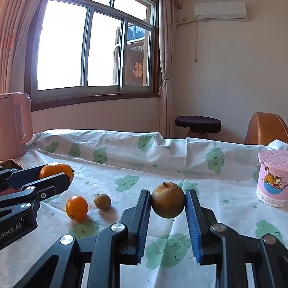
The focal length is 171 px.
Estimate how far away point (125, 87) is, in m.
1.90
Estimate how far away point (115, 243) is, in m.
0.07
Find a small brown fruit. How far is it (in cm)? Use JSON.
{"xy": [102, 201], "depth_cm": 24.6}
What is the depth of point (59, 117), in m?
1.20
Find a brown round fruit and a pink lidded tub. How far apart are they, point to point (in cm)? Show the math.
Brown round fruit: at (169, 200), depth: about 11.0 cm
Pink lidded tub: at (279, 182), depth: about 24.1 cm
Gap in the image plane: about 19.3 cm
Depth gap = 24.1 - 11.0 = 13.1 cm
Distance = sqrt(gap in the image plane^2 + depth gap^2) = sqrt(19.3^2 + 13.1^2) = 23.3 cm
